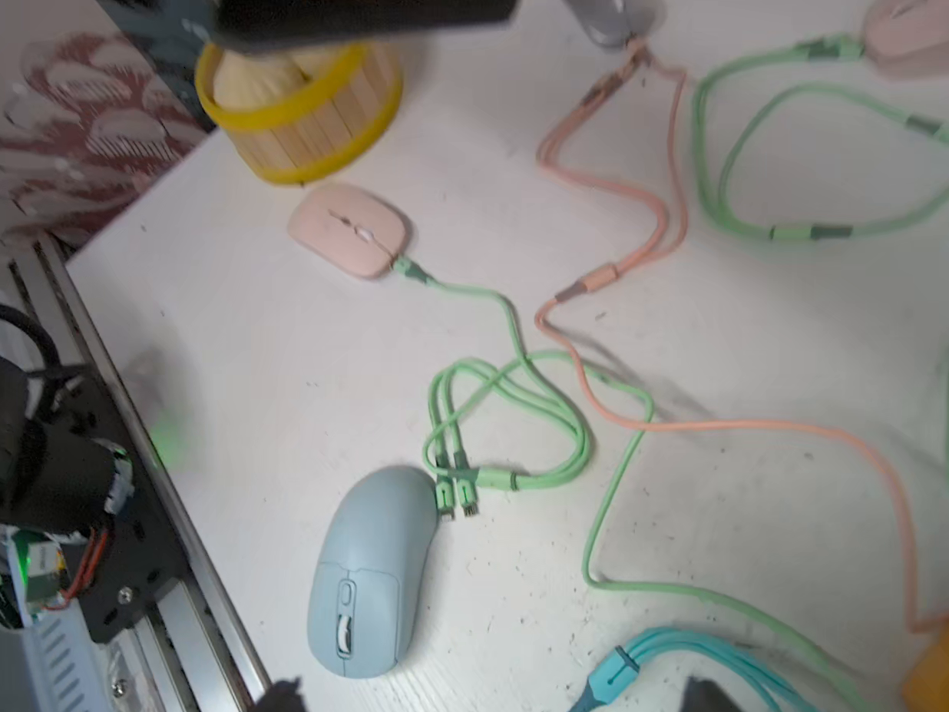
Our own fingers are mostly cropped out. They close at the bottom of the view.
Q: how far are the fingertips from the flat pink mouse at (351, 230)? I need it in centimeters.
~35.9 centimeters
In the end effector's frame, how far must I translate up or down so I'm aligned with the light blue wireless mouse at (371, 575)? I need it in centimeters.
down by 10.5 centimeters
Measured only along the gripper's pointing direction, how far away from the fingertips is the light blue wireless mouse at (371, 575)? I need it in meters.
~0.145 meters
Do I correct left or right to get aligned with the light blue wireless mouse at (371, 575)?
left
